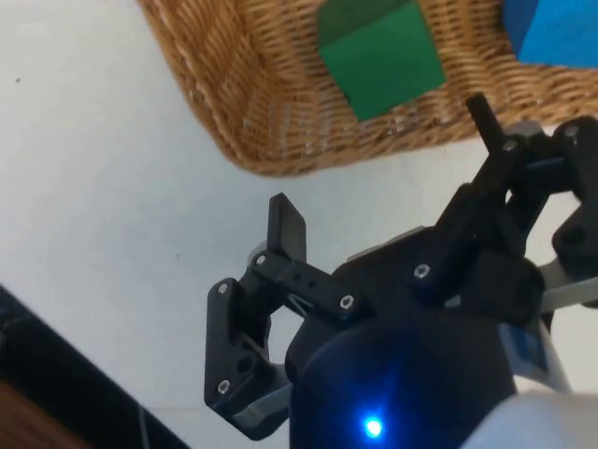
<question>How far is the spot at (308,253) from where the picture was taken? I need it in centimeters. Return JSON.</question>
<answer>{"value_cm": 47.9}</answer>
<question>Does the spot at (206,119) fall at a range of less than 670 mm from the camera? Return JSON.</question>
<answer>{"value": true}</answer>
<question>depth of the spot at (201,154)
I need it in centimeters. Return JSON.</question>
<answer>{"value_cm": 41.1}</answer>
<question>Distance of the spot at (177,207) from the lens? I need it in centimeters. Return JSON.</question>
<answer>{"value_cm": 44.9}</answer>
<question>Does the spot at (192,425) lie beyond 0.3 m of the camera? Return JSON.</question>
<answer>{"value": true}</answer>
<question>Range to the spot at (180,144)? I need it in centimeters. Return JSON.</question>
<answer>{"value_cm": 40.6}</answer>
